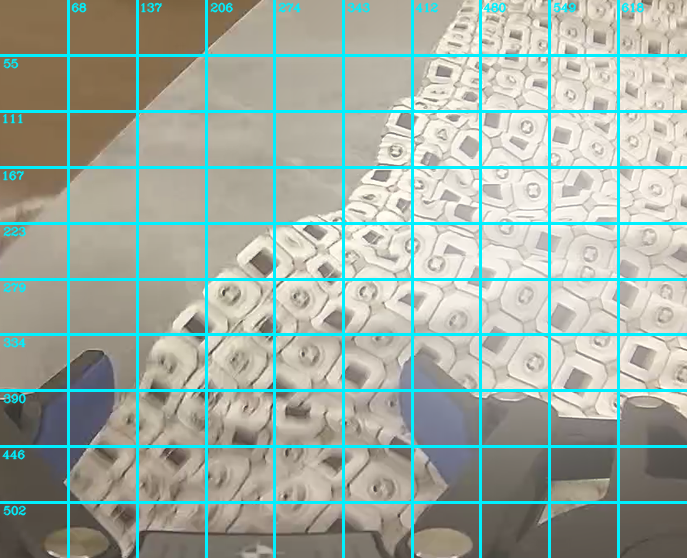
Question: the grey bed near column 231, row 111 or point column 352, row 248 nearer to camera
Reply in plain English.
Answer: Point column 352, row 248 is closest.

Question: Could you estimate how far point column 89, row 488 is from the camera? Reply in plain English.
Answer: 6.1 in.

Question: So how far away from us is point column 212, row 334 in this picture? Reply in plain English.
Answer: 7.4 in, roughly.

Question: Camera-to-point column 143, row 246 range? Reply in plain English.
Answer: The depth is 8.4 in.

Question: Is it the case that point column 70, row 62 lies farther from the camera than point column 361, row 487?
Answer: Yes.

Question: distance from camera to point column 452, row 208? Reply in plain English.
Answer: Point column 452, row 208 sits about 8.6 in away.

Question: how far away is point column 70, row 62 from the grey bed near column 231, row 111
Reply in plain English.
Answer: About 45.7 in.

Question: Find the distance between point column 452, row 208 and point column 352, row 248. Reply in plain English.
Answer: Best guess: 1.6 in.

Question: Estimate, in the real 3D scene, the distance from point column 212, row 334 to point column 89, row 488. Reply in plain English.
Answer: That's roughly 2.4 in.

